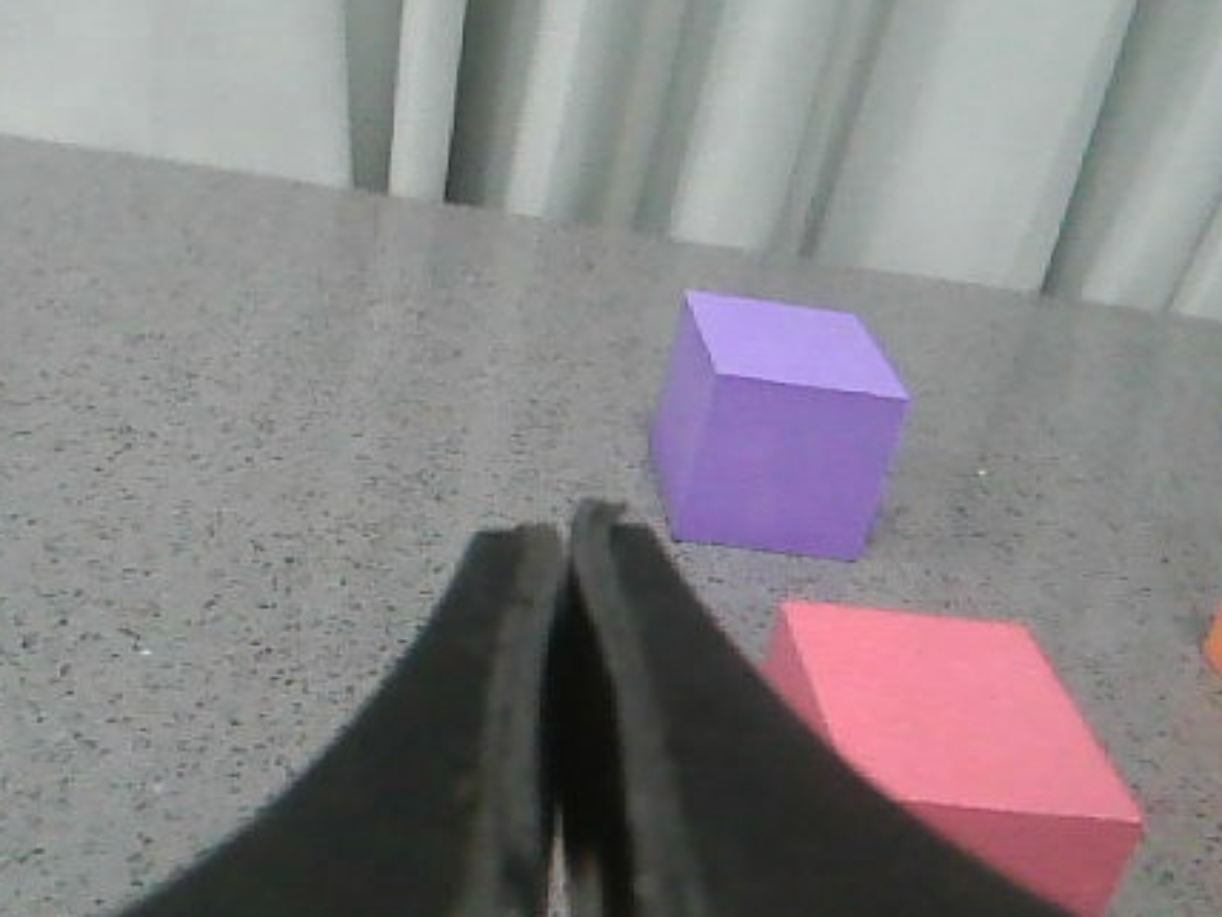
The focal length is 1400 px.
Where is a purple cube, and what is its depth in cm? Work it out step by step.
Location: (780, 407)
Endpoints: (760, 548), (796, 308)
Size in the image = sqrt((796 - 760)^2 + (548 - 308)^2) = 243 px
True size: about 7.9 cm
Depth = focal length * true size / size in the image = 1400 * 7.9 / 243 = 45.5 cm
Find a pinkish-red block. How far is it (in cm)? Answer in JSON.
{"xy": [946, 712], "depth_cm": 28.7}
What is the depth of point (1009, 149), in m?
0.68
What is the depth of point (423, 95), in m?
0.65
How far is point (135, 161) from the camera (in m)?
0.65
